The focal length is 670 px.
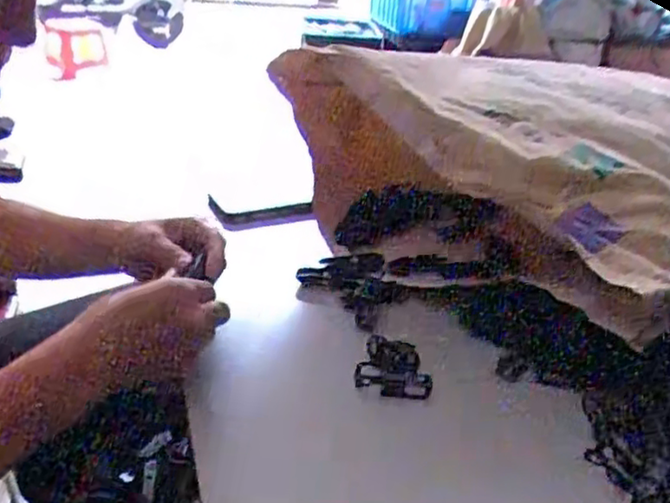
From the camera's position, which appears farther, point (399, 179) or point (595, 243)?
point (399, 179)

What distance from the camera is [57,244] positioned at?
25.62 inches

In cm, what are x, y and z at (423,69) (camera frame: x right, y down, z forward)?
(11.4, -23.4, 85.3)

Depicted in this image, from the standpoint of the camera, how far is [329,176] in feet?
2.642

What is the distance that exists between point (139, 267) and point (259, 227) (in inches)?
8.38

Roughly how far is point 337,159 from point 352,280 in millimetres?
188

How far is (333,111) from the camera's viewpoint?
746 millimetres

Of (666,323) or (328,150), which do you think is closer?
(666,323)

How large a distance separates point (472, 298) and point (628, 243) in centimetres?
15.2

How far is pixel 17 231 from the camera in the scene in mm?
661

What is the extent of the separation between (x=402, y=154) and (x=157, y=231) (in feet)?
0.968

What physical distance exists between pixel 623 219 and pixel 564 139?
0.148 metres

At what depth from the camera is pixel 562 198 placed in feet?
2.074

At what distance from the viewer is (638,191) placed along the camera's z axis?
66.1 centimetres

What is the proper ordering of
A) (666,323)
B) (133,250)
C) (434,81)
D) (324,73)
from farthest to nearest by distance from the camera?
(434,81)
(324,73)
(133,250)
(666,323)

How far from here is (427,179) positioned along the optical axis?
0.771m

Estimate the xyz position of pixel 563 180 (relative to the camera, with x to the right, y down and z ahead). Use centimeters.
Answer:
(22.6, -7.0, 64.7)

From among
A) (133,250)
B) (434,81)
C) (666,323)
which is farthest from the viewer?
(434,81)

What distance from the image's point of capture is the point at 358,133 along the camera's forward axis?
75.7cm

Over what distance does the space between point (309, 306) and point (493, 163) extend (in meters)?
0.250

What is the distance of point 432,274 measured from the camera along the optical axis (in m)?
0.677

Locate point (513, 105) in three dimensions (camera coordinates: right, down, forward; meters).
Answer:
(0.207, -0.170, 0.765)
